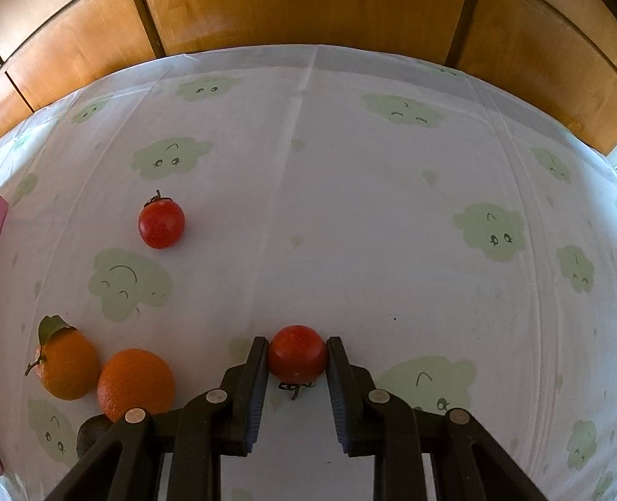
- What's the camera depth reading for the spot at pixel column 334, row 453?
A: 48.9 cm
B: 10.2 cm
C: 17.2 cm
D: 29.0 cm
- B
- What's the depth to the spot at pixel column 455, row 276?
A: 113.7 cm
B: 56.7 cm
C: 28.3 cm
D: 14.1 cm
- D
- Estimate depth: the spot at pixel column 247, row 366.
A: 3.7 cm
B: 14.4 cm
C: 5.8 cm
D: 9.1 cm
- D
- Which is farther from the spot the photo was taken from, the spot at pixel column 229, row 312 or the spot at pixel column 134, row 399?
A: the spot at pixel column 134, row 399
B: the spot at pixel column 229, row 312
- B
